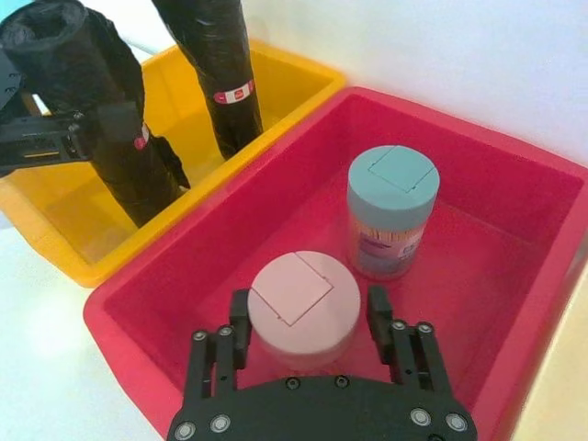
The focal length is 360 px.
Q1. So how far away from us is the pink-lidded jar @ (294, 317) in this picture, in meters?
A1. Approximately 0.146 m

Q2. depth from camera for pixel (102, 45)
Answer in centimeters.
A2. Approximately 17.4 cm

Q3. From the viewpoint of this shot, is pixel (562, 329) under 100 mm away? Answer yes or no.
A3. No

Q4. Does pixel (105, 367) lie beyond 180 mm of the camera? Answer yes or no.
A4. Yes

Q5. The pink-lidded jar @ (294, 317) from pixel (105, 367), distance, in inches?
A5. Approximately 6.2 in

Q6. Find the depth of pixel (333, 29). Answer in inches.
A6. Approximately 11.1 in

